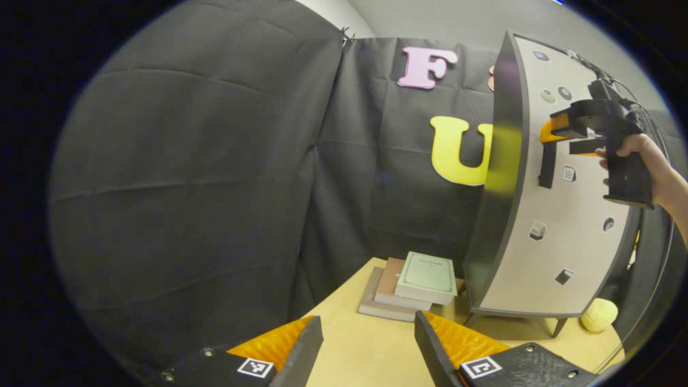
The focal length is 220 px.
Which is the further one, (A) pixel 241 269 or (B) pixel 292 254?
(B) pixel 292 254

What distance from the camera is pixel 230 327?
689mm

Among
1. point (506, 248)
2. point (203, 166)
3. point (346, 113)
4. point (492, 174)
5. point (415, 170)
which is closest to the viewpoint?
point (506, 248)

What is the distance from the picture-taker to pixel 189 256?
592 mm

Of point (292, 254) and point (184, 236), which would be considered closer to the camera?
point (184, 236)

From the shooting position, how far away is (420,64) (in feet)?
2.935

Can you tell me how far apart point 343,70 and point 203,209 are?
1.017 m

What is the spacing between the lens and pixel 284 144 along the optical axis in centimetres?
86.9

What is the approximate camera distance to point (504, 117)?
0.458 metres

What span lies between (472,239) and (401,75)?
3.080ft

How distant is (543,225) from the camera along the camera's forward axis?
1.001 ft

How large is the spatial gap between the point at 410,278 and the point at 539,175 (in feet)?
1.576

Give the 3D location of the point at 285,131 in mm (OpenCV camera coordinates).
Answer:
(-250, -300, 864)

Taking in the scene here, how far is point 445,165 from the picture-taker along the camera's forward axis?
0.838 metres

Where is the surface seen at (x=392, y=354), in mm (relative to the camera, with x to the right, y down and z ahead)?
(104, 437, 371)

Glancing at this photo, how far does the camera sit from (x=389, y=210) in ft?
3.080

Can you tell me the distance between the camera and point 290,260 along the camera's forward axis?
0.953 m

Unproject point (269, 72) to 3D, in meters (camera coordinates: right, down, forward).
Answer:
(-0.322, -0.573, 0.729)

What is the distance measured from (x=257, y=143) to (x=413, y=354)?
92.2cm

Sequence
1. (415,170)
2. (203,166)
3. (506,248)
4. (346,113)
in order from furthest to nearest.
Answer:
1. (346,113)
2. (415,170)
3. (203,166)
4. (506,248)

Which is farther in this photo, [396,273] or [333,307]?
[396,273]

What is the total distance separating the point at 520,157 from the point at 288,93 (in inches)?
34.74

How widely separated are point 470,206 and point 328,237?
67.8 cm
